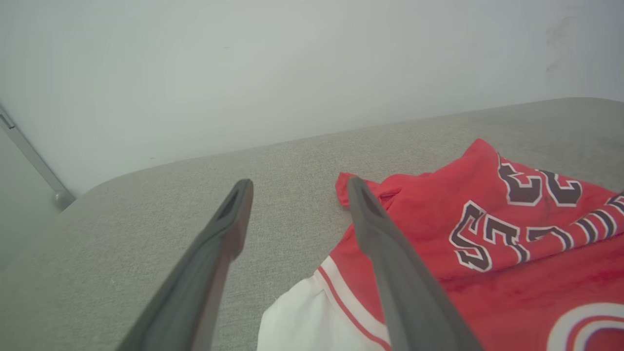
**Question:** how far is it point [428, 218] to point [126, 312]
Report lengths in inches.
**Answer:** 10.5 in

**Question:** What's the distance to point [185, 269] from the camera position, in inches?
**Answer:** 2.5 in

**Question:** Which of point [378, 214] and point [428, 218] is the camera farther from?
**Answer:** point [428, 218]

